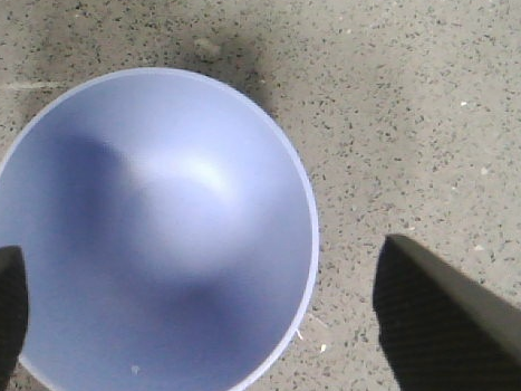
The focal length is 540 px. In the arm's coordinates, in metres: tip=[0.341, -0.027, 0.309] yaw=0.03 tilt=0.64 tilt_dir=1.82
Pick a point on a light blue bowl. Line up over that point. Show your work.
Light blue bowl: at (146, 234)
Going straight down, the gripper lands at: (258, 278)
Error right in the image ~ -0.062 m
Error up in the image ~ 0.026 m
Image right, in the arm's axes = (cos(yaw), sin(yaw)) = (cos(0.03), sin(0.03)) = (1.000, 0.030)
Image up, in the arm's axes = (-sin(yaw), cos(yaw)) = (-0.030, 1.000)
Move = error right * image right + error up * image up = -0.062 * (1.000, 0.030) + 0.026 * (-0.030, 1.000) = (-0.063, 0.024) m
New position = tip + move = (0.341, -0.027) + (-0.063, 0.024) = (0.278, -0.003) m
Length of the move = sqrt((-0.063)**2 + 0.024**2) = 0.067 m
Lined up already (within 0.02 m)? 0.067 >= 0.02, so no
